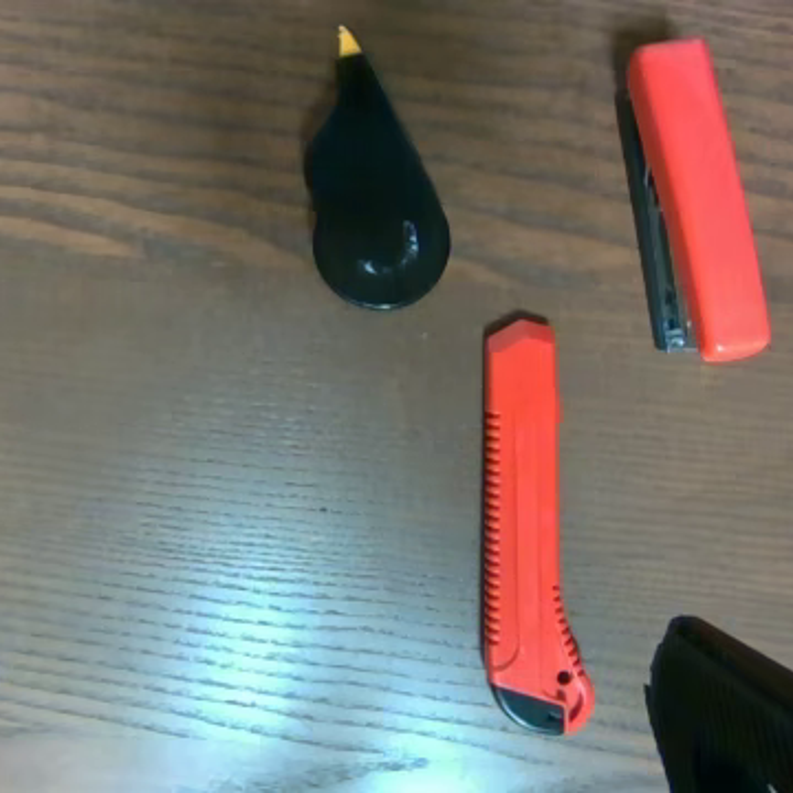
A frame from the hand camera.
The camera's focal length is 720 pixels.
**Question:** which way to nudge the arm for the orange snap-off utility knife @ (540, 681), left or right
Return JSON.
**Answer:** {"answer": "right"}

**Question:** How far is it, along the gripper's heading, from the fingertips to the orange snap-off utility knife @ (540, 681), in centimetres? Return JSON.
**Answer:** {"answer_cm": 11.3}

